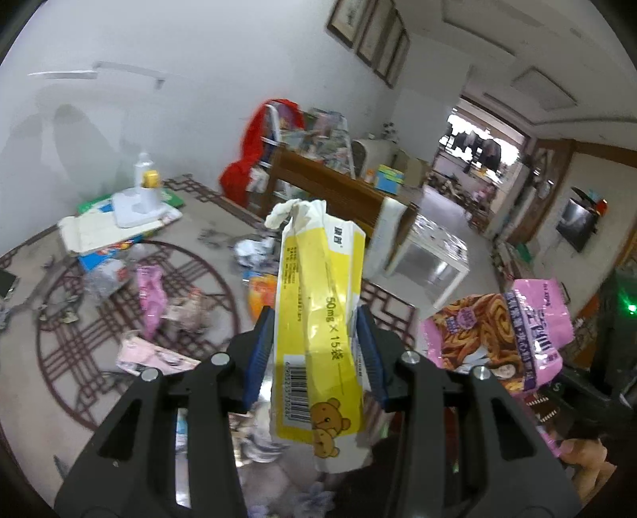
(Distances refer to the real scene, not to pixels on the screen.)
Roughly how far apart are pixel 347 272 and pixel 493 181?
579.7cm

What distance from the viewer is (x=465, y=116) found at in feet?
13.528

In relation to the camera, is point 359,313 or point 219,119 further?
point 219,119

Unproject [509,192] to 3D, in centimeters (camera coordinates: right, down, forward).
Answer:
(354.7, -119.1, 340.5)

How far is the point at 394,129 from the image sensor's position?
3.069 metres

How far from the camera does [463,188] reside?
4851 mm

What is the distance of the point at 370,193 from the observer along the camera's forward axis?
581mm

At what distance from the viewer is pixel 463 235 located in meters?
3.544

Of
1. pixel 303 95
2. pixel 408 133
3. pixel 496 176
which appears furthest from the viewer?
pixel 496 176

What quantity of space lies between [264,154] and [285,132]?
148 mm

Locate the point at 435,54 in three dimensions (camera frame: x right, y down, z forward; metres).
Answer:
(1.527, -2.615, 2.058)

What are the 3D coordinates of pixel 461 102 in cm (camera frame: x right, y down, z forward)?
(313.2, -337.9, 387.4)

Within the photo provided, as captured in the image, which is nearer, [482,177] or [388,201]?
[388,201]

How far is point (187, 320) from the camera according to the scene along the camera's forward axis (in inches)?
12.61

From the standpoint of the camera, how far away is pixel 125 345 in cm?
24.8

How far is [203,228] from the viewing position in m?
0.577

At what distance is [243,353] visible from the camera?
0.085 m

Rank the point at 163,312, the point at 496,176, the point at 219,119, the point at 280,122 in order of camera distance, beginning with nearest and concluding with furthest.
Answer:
the point at 163,312, the point at 219,119, the point at 280,122, the point at 496,176

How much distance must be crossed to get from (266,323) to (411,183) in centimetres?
330.5

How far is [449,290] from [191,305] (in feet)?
6.077

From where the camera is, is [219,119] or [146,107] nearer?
[146,107]

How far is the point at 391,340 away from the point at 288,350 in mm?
46

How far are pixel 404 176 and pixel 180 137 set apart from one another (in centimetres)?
282.6
